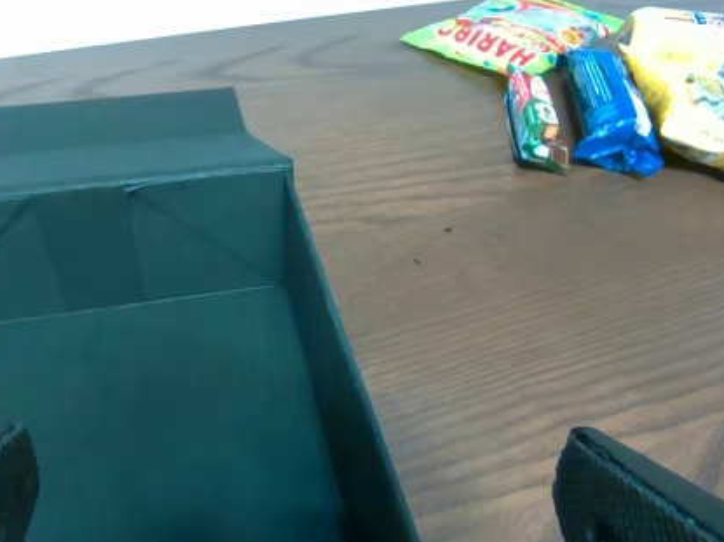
required lateral move for the blue packet located at (620,147): Right
the blue packet located at (620,147) depth value: 15.4 inches
